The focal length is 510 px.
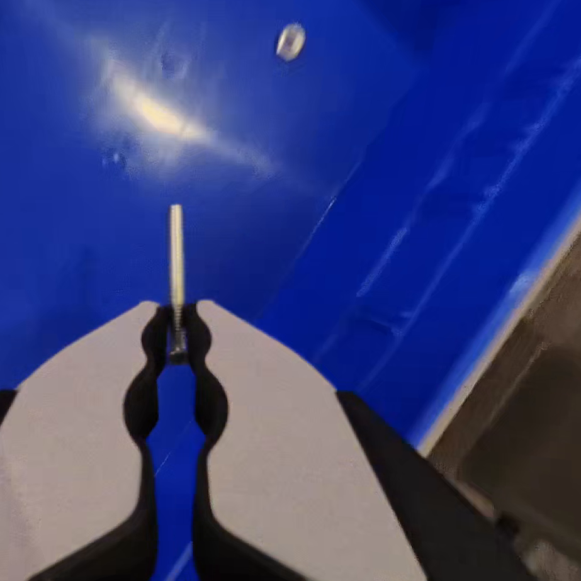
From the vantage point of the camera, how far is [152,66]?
0.20 meters

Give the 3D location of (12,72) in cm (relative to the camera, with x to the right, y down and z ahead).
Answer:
(-10.2, -7.9, 17.6)

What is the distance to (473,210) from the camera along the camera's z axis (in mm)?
188

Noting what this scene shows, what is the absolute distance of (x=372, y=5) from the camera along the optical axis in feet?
0.78

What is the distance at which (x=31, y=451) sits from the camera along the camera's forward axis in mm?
72

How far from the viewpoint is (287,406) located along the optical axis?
0.09 m

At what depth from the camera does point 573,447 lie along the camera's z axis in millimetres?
1218

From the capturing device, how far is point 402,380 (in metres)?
0.17

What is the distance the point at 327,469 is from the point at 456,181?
14.7cm

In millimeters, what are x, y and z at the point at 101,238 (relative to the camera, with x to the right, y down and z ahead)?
(-79, -20, 200)

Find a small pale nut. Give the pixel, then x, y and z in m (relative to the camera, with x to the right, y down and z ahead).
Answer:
(291, 44), at (-0.004, -0.098, 0.224)

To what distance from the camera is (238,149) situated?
22.1 centimetres
